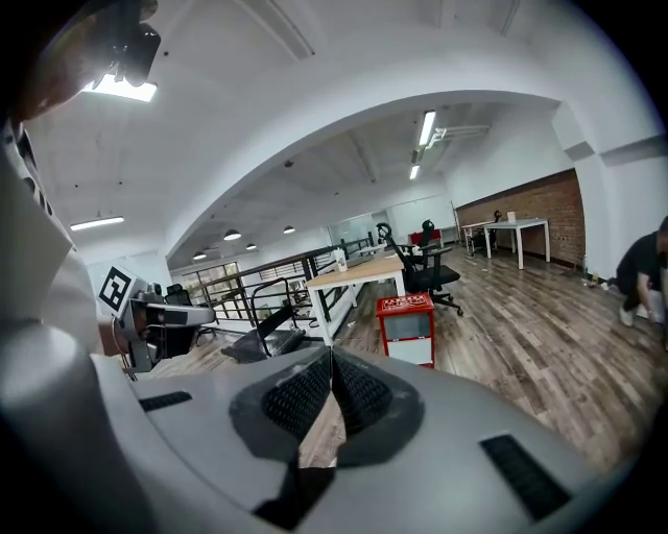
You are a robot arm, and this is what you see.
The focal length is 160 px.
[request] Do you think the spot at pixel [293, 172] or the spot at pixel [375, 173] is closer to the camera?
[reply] the spot at pixel [293, 172]
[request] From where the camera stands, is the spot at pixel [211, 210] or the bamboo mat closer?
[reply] not in view
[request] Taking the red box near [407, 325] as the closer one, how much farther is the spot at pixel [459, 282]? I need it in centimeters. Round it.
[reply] ~112 centimeters
